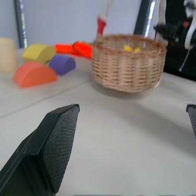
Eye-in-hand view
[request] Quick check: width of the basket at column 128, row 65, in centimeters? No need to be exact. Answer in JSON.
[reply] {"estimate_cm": 18}
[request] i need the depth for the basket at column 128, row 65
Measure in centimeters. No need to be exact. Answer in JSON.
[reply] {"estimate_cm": 36}
